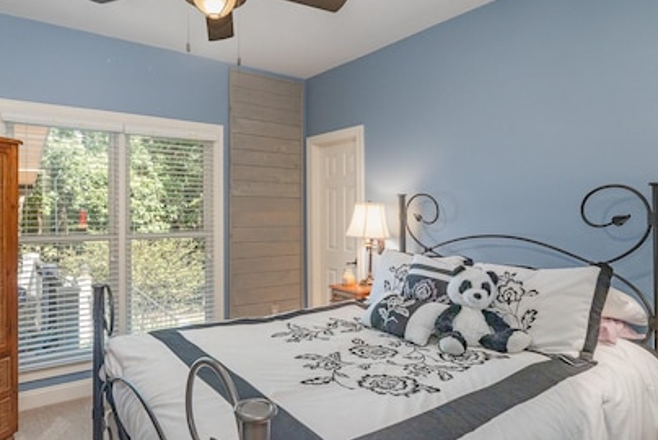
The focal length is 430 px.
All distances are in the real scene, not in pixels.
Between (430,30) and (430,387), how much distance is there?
266 centimetres

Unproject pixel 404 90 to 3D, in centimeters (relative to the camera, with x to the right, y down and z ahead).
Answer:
(57, -101, 347)

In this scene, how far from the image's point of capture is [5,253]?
2299mm

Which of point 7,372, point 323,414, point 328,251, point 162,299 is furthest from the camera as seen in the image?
point 328,251

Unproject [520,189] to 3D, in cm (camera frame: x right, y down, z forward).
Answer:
(116, -18, 281)

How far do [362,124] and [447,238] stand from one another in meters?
1.28

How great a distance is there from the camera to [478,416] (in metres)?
1.34

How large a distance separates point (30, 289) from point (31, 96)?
53.9 inches

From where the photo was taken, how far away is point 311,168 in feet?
14.2

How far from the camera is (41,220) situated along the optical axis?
2854 millimetres

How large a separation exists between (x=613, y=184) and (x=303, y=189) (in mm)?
2591

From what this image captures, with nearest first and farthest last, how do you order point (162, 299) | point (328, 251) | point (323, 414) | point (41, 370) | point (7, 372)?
1. point (323, 414)
2. point (7, 372)
3. point (41, 370)
4. point (162, 299)
5. point (328, 251)

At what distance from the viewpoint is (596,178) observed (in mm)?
2505

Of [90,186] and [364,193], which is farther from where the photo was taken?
[364,193]

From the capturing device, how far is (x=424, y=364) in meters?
1.80

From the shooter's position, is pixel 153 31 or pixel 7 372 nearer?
pixel 7 372

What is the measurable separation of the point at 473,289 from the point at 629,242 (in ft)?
2.91

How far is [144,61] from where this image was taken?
10.9 feet

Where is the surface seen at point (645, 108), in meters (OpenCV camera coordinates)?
(1.55, -0.55, 2.35)

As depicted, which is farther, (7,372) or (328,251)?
(328,251)

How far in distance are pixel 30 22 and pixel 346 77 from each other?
8.30ft

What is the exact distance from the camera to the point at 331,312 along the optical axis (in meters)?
2.65

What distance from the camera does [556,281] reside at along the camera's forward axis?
2.19 metres
